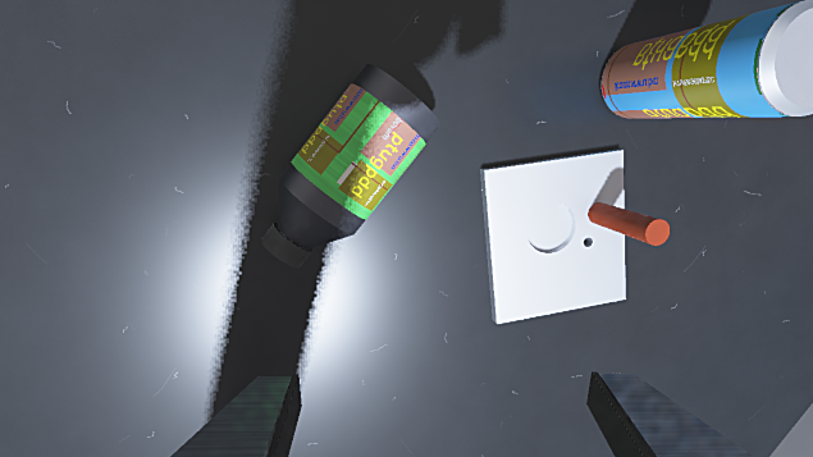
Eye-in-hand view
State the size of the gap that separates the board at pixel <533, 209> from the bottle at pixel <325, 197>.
5.2 cm

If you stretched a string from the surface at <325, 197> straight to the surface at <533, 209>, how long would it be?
16.0 cm

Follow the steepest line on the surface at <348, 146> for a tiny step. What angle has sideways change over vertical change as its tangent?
71 deg

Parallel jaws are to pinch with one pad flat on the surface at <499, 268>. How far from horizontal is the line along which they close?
89 deg

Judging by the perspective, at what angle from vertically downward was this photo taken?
16 deg

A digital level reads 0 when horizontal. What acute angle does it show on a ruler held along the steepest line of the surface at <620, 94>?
90 deg

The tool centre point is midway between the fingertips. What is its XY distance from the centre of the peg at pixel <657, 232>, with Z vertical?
18.0 cm

